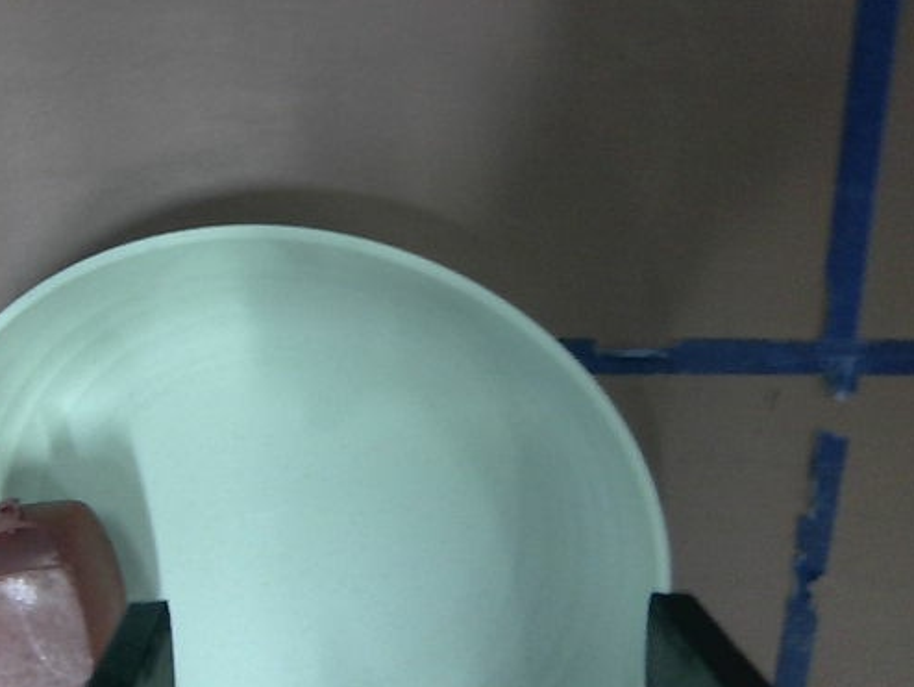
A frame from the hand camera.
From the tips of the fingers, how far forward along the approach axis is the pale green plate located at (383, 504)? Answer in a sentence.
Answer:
In the gripper's forward direction, the gap from the tips to the pale green plate located at (383, 504) measures 78mm.
